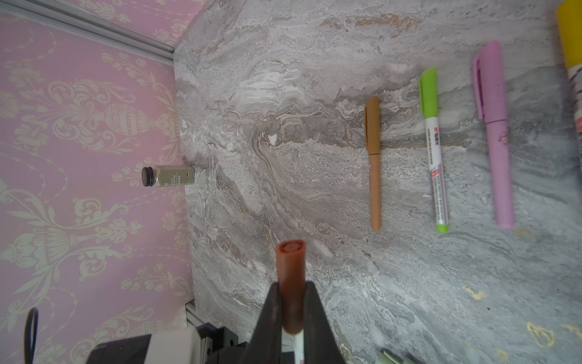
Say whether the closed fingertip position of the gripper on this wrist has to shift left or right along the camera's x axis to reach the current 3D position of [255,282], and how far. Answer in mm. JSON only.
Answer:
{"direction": "left", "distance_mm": 70}

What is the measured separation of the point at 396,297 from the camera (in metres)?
0.226

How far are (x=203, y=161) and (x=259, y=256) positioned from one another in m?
0.265

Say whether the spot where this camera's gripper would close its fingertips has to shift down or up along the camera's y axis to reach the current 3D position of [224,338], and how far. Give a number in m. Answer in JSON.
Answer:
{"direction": "down", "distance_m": 0.085}

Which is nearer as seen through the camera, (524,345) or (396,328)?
(524,345)

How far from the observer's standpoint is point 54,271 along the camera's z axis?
1.448ft

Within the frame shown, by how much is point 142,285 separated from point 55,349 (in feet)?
0.554

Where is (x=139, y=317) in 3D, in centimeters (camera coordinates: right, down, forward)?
(-41.0, 35.0, 54.4)

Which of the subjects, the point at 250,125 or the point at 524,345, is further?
the point at 250,125

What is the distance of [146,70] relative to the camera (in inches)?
23.68

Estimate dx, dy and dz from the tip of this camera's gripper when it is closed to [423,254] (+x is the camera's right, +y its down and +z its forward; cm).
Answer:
(13.3, 2.3, 11.3)

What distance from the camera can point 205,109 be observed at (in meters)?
0.484

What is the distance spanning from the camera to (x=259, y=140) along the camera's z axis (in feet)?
1.192

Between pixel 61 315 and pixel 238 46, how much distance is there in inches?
25.81

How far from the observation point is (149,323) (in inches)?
22.02

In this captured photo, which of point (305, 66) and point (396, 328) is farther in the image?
point (305, 66)

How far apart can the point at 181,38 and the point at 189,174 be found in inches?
13.86

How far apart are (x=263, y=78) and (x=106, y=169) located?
0.477 meters

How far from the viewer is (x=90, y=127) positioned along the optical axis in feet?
1.646

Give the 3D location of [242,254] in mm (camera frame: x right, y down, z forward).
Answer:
(-103, 146, 416)

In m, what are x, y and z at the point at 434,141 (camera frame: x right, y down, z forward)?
(0.129, -0.031, 0.187)

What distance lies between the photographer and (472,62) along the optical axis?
0.577 ft

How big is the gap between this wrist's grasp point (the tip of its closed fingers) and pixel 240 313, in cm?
41.6

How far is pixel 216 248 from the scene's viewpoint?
48.2cm

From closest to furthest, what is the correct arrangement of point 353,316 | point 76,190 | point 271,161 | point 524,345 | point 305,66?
1. point 524,345
2. point 353,316
3. point 305,66
4. point 271,161
5. point 76,190

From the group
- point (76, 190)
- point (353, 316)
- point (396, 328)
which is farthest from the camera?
point (76, 190)

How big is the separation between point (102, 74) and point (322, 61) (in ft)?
1.964
